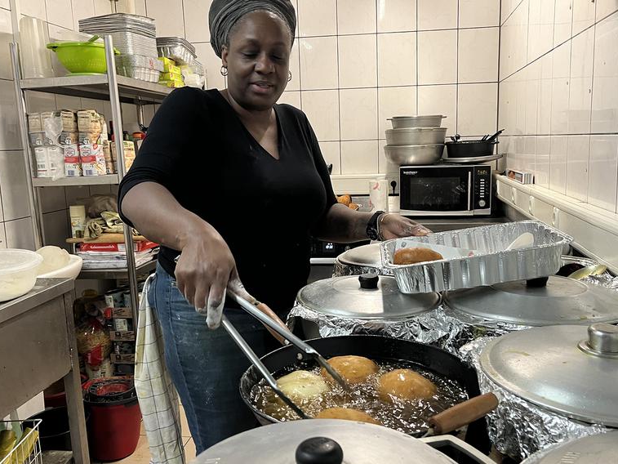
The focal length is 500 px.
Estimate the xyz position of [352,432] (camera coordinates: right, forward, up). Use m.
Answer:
(0.05, 0.53, -0.21)

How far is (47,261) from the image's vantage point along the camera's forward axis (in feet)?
6.67

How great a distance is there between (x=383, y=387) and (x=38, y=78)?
2.11 metres

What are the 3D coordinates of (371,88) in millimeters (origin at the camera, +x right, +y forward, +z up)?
(400, 3188, 908)

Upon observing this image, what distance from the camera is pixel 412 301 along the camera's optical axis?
1069 millimetres

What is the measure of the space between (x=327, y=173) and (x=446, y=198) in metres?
1.22

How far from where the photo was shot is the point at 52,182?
2260mm

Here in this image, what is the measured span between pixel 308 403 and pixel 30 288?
1269 mm

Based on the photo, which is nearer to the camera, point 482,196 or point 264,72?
point 264,72

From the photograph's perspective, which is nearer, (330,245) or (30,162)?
(30,162)

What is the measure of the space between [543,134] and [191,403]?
1642mm

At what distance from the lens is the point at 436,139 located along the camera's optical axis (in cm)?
272

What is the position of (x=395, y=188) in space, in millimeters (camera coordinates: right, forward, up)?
(541, 3135, 273)

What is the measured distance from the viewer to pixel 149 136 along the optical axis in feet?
3.76

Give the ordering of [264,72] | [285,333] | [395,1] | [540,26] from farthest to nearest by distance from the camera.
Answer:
[395,1]
[540,26]
[264,72]
[285,333]

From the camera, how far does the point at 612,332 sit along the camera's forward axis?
676 mm

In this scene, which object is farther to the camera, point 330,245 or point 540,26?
point 330,245

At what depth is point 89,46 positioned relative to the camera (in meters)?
2.22

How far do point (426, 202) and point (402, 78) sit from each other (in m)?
0.94

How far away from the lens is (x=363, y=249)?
160 cm

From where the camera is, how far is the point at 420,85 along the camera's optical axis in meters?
3.14

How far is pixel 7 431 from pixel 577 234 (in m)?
1.96

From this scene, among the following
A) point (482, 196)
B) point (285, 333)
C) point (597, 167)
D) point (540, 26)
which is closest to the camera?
point (285, 333)
